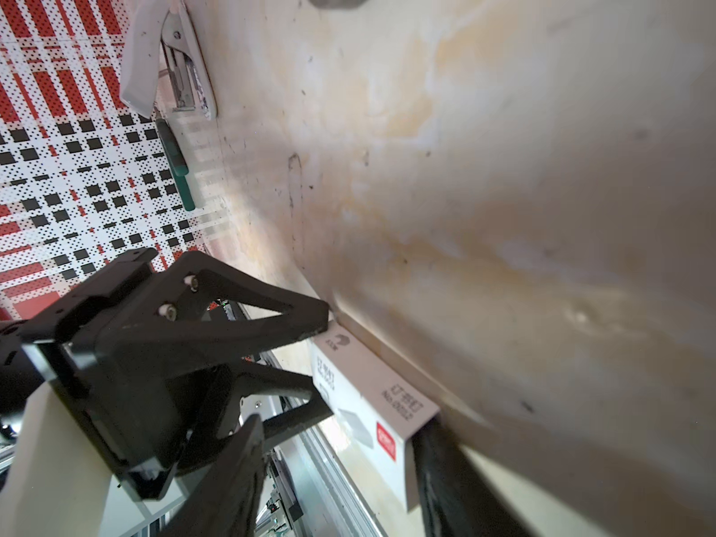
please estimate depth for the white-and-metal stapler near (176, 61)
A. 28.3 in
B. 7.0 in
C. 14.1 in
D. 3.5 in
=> B
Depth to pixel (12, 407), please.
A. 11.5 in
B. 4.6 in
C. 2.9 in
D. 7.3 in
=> B
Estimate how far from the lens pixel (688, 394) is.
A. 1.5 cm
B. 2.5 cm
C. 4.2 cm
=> C
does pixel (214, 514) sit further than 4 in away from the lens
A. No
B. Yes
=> A
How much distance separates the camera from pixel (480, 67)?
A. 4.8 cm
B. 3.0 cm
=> A
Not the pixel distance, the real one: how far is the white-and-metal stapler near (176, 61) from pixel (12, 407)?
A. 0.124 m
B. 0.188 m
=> B
